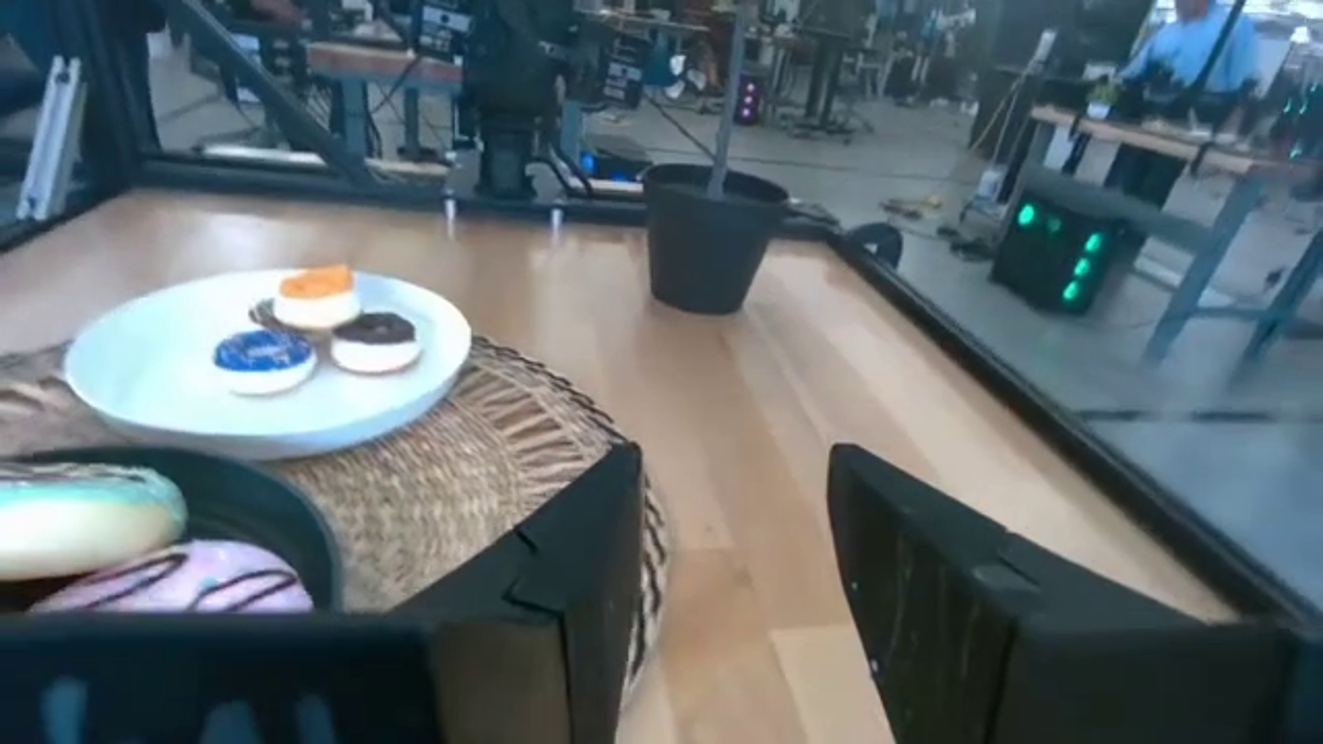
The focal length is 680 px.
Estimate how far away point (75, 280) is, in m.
0.46
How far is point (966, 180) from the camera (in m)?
4.18
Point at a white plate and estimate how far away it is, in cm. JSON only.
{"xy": [139, 373], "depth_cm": 35.4}
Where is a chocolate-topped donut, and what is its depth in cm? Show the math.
Pixel: (379, 329)
Endpoints: (340, 328), (414, 328)
Span in pixels = 414 - 340 = 74 px
Real span ~ 4.1 cm
Distance from the camera = focal length * real span / span in pixels = 680 * 4.1 / 74 = 37.7 cm
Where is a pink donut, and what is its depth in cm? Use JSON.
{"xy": [209, 575], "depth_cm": 21.2}
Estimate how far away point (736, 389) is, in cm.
45.4
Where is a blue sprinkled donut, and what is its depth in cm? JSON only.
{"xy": [263, 350], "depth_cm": 35.9}
